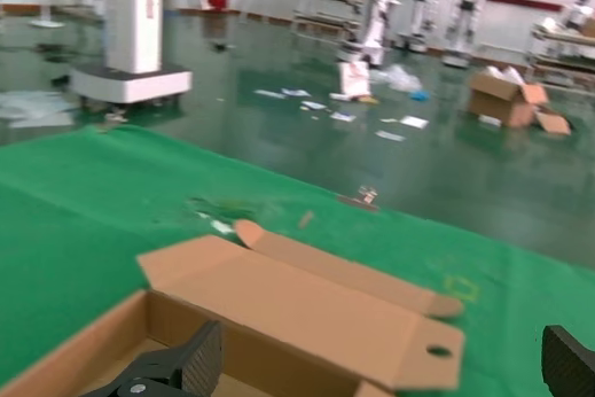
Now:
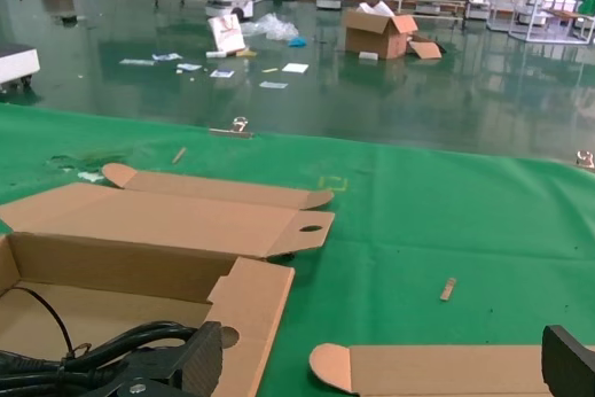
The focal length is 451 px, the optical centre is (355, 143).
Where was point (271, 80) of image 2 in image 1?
[388, 131]
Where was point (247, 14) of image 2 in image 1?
[375, 62]
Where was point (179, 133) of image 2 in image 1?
[307, 193]
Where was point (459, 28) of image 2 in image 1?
[591, 103]
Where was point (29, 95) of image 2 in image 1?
[176, 111]
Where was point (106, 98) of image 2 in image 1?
[236, 123]
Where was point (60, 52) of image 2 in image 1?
[207, 75]
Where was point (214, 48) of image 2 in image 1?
[339, 91]
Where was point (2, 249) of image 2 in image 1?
[140, 305]
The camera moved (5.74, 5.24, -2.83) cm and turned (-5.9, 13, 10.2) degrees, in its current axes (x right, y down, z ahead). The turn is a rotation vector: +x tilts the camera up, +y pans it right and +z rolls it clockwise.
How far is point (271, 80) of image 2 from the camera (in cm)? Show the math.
Same point in image 1: (388, 131)
Lens distortion: small
Without the rotation = (388, 131) rotated by (5.9, -13, -10.2) degrees = (278, 87)
Parallax in x = 278 - 271 = 7 px, too small to triangulate
Depth by eye ~ 339.3 cm
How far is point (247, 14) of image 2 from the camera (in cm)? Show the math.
Same point in image 1: (375, 62)
Lens distortion: small
Without the rotation = (375, 62) rotated by (5.9, -13, -10.2) degrees = (252, 18)
Parallax in x = 252 - 247 = 5 px, too small to triangulate
Depth by eye ~ 495.7 cm
